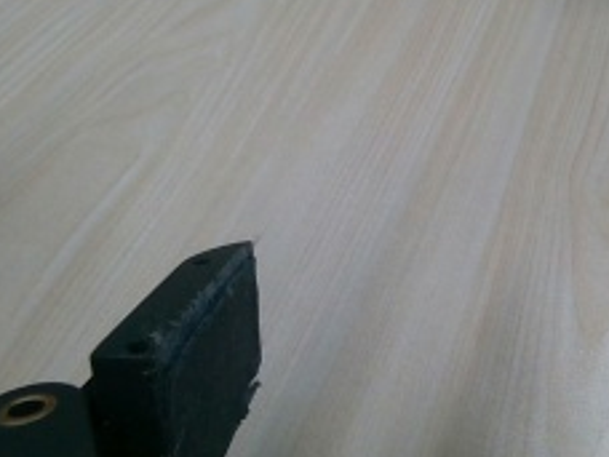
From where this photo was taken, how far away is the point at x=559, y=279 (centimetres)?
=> ~16.7 centimetres.
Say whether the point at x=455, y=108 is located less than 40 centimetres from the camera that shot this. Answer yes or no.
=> Yes.
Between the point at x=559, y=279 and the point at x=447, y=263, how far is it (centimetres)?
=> ~3.5 centimetres.
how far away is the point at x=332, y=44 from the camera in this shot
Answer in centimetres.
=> ~24.2 centimetres.
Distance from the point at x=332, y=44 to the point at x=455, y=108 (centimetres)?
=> ~6.1 centimetres.
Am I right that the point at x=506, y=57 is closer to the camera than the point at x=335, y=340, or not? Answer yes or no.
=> No.
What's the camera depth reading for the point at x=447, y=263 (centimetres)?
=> ~17.5 centimetres.
